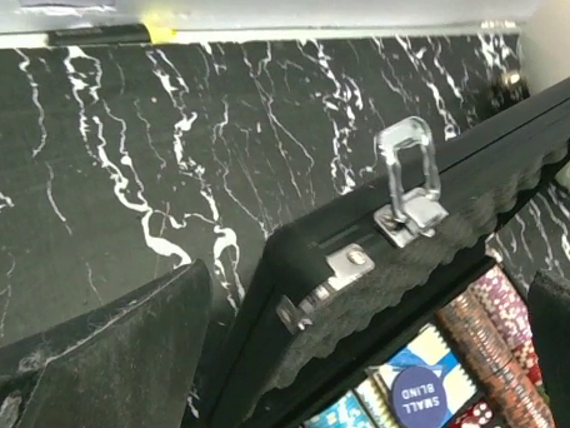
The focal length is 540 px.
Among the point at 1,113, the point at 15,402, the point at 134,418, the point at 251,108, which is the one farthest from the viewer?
the point at 251,108

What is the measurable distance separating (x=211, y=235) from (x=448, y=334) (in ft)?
0.672

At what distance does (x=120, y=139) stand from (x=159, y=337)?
326 mm

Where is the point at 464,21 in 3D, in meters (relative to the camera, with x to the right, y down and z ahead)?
(0.222, -0.239, 0.642)

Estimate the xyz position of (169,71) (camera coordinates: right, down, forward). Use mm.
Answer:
(-92, -116, 463)

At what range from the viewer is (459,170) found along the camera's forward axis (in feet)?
0.698

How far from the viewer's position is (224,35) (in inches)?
19.63

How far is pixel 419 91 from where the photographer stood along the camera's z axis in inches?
22.41

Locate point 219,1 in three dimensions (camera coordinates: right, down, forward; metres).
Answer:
(-0.055, -0.186, 0.487)

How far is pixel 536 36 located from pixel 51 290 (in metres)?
0.513

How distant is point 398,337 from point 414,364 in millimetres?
26

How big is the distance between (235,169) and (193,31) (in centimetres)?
13.4

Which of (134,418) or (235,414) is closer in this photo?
(134,418)

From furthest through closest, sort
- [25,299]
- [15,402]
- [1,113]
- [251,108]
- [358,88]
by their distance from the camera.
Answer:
[358,88] > [251,108] > [1,113] > [25,299] > [15,402]

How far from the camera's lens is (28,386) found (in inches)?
3.11

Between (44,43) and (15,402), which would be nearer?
(15,402)

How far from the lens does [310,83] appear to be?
1.694ft

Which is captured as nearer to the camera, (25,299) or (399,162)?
(399,162)

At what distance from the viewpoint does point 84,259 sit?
38.2 centimetres

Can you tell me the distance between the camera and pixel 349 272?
173 millimetres

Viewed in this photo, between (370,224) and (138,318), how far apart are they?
0.094m

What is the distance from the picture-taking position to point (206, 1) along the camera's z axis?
0.483 meters

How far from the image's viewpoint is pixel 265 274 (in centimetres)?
18.8
